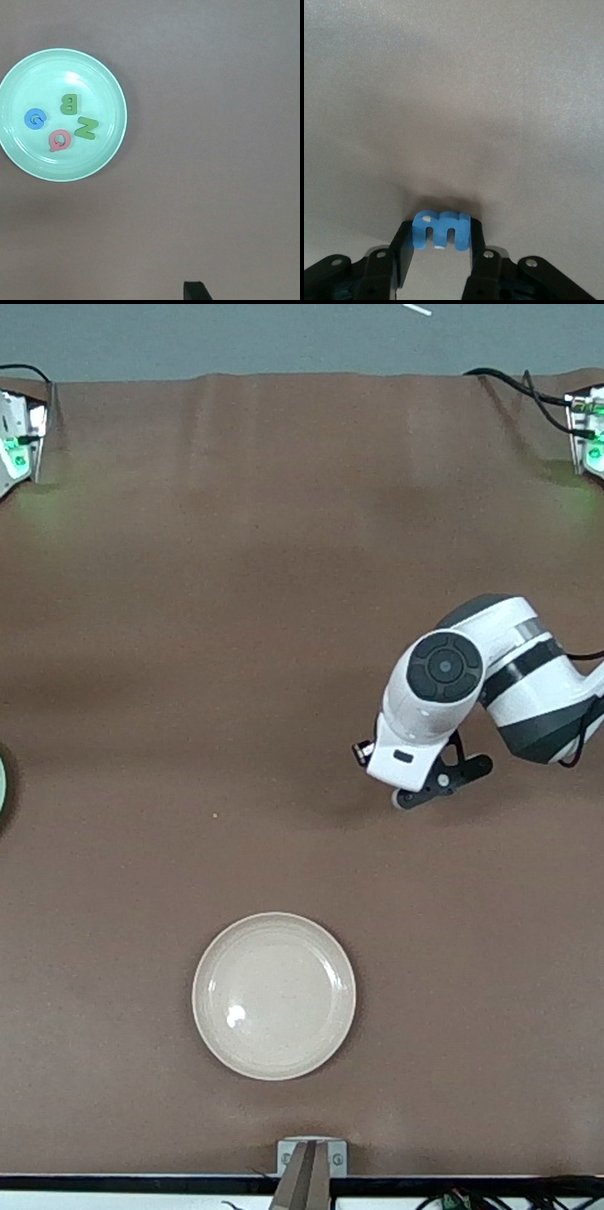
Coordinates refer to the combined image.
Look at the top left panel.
Prompt: Is the green plate near x=86, y=77's width under 100 millimetres? Write 1 for yes and 0 for no.
Response: 0

